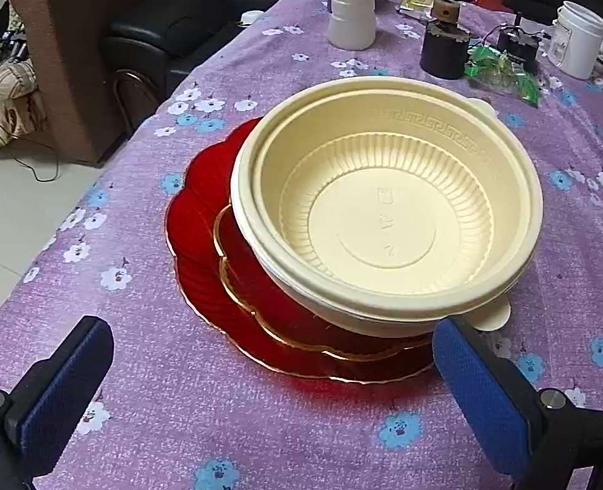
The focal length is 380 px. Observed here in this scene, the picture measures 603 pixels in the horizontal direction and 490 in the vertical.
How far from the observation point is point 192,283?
0.18 metres

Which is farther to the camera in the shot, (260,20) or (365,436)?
(260,20)

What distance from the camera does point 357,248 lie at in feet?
0.62

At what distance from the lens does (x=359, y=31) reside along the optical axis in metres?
0.42

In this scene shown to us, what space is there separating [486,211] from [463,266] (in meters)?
0.03

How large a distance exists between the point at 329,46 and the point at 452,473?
0.47 m

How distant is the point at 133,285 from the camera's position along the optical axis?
0.731 feet

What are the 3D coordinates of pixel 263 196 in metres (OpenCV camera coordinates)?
(-0.017, -0.021, 0.168)

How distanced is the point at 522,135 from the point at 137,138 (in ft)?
1.25

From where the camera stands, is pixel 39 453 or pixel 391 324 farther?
pixel 391 324

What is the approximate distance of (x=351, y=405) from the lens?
7.49 inches

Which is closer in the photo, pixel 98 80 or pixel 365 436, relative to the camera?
pixel 365 436

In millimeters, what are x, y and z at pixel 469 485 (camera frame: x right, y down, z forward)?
(90, 128, 157)

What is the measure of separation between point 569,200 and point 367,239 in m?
0.24

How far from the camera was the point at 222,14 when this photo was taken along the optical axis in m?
1.27

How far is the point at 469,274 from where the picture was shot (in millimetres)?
170

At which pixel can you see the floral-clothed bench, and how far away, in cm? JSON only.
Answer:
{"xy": [291, 469], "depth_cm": 16.9}

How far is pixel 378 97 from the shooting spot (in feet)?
0.65
